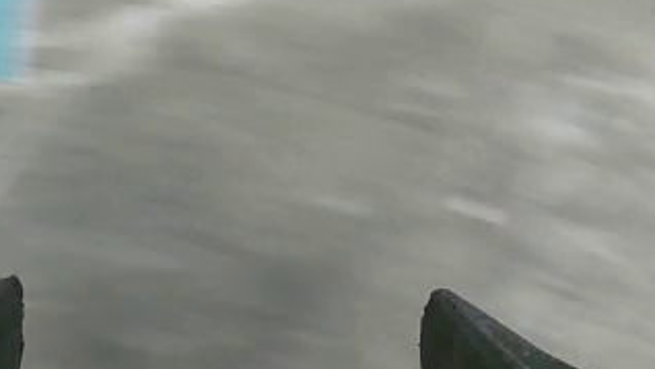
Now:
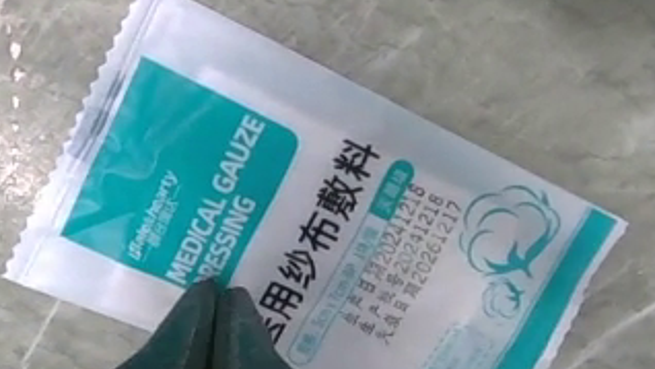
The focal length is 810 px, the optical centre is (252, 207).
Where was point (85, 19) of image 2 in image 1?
out of view
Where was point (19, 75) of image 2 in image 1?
out of view
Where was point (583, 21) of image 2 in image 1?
out of view
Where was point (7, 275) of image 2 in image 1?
out of view
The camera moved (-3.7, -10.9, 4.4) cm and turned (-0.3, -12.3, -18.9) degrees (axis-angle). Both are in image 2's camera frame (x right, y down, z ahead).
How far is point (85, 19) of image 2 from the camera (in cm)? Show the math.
Same point in image 1: out of view, so can't triangulate
Depth by eye ≈ 14.0 cm
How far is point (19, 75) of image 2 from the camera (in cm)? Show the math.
Same point in image 1: out of view, so can't triangulate
Depth by eye ≈ 14.2 cm
